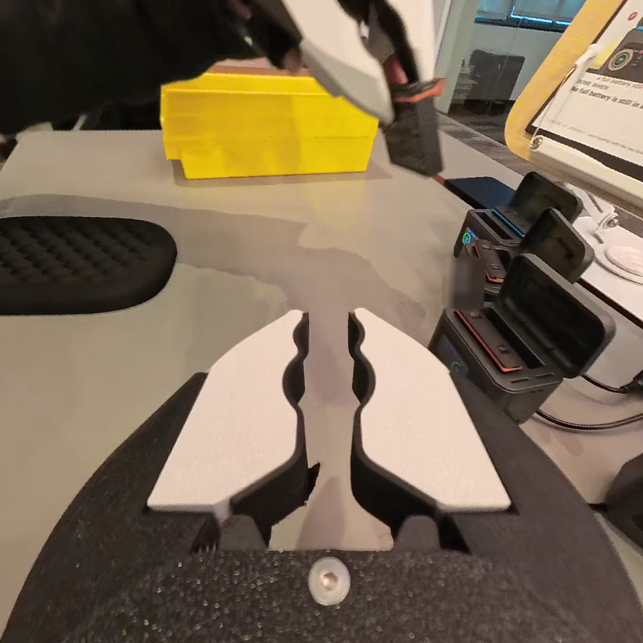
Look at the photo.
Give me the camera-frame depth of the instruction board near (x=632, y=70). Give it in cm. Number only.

31.0

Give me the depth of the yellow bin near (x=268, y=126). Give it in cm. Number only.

46.3

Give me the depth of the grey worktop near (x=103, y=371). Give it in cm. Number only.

23.8

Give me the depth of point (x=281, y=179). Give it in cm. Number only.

50.9

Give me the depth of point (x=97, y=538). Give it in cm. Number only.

5.7

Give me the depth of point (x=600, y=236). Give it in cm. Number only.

43.2

